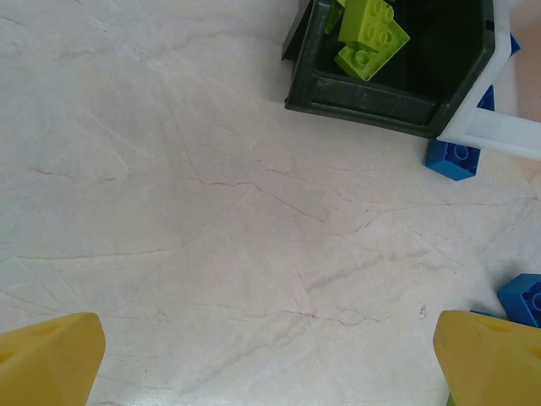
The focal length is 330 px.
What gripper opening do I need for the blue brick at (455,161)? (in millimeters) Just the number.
27

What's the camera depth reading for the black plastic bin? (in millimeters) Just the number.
248

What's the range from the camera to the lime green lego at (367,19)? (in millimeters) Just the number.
232

